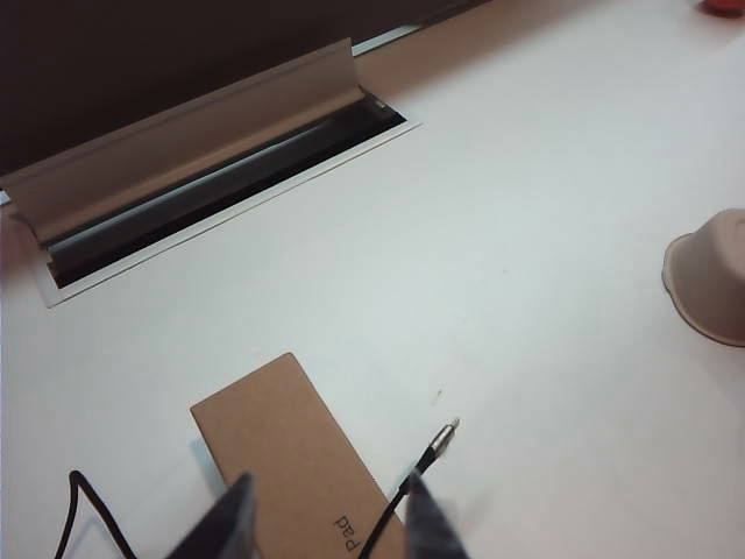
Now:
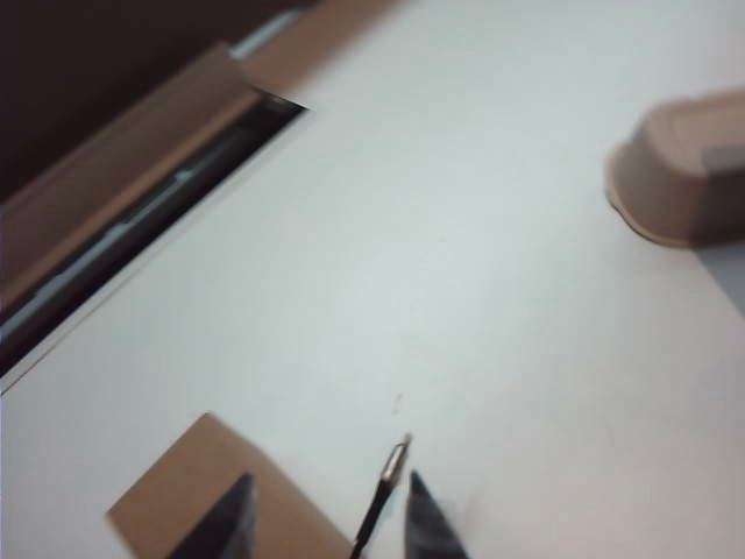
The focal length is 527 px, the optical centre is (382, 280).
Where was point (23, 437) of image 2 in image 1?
[98, 330]
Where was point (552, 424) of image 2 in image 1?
[567, 453]
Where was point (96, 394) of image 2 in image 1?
[171, 312]
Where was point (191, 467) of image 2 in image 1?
[267, 392]
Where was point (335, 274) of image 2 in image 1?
[404, 272]
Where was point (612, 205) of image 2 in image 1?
[667, 289]
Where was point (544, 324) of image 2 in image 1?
[579, 368]
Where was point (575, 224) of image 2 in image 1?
[627, 291]
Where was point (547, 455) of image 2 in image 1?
[557, 477]
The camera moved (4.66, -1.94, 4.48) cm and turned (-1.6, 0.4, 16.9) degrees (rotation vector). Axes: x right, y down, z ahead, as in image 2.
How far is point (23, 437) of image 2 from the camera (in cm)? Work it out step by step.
Same point in image 1: (98, 330)
Lens distortion: small
Without the rotation = (98, 330) rotated by (1.6, -0.4, -16.9) degrees = (119, 396)
Disparity in x = 119 - 23 = 96 px
Pixels from centre = 119 - 382 = -263 px
Depth = (focal length * move right - pixels from centre * move ahead) / disparity = (527 * 4.66 - (-263) * 4.48) / 96 = (2455.82 - (-1178.24)) / 96 = 3634.06 / 96 = 37.9 cm
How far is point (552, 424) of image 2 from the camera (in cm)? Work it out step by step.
Same point in image 1: (567, 453)
Lens distortion: small
Without the rotation = (567, 453) rotated by (1.6, -0.4, -16.9) degrees = (601, 377)
Disparity in x = 601 - 552 = 49 px
Pixels from centre = 601 - 382 = 219 px
Depth = (focal length * move right - pixels from centre * move ahead) / disparity = (527 * 4.66 - 219 * 4.48) / 49 = (2455.82 - 981.12) / 49 = 1474.7 / 49 = 30.1 cm
